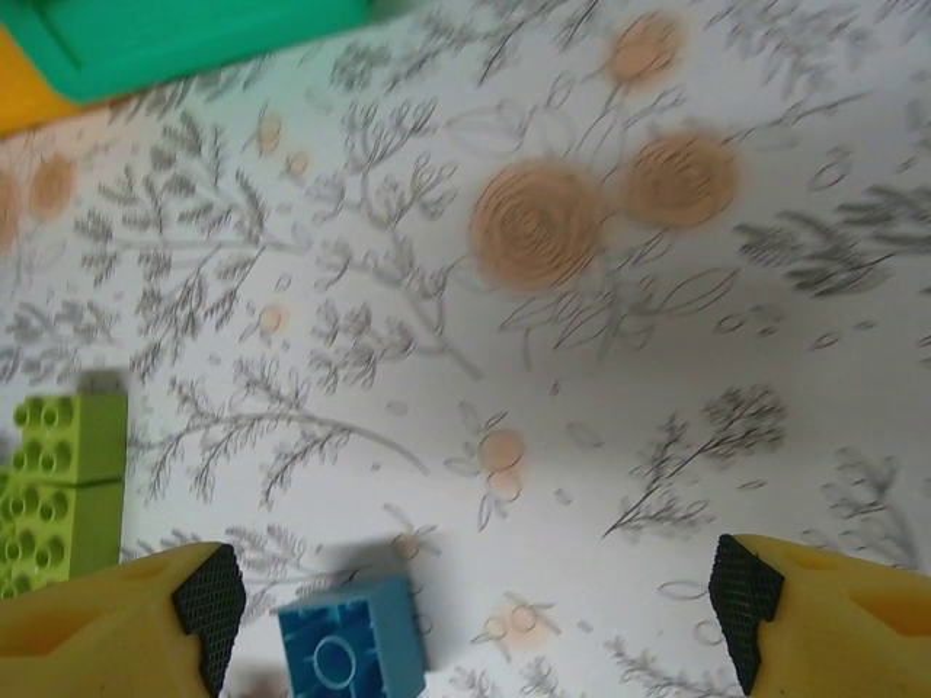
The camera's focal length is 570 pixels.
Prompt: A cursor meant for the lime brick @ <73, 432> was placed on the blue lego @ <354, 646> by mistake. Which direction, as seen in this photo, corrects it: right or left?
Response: left

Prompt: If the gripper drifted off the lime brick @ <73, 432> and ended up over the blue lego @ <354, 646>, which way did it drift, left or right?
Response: right

